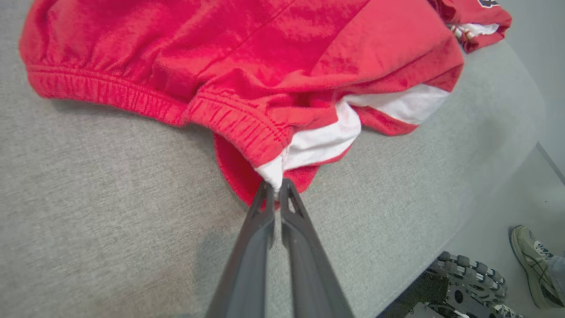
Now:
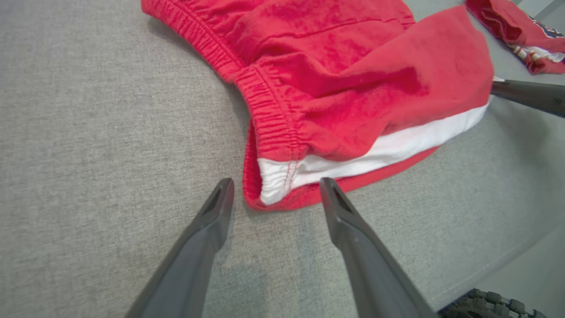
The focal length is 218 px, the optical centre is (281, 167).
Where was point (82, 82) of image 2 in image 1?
out of view
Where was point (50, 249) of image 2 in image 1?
out of view
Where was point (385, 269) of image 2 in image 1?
on the gripper
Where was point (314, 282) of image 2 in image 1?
out of view
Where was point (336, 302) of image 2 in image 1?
out of view
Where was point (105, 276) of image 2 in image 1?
out of view
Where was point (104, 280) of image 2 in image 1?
out of view
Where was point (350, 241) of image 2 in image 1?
on the gripper
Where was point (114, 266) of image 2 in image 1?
out of view
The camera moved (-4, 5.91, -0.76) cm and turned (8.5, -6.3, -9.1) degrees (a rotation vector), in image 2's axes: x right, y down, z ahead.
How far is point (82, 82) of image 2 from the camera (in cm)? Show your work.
Same point in image 1: out of view, so can't triangulate
Depth by eye ≈ 12.6 cm
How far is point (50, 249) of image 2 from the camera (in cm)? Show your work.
Same point in image 1: out of view, so can't triangulate
Depth by eye ≈ 9.6 cm
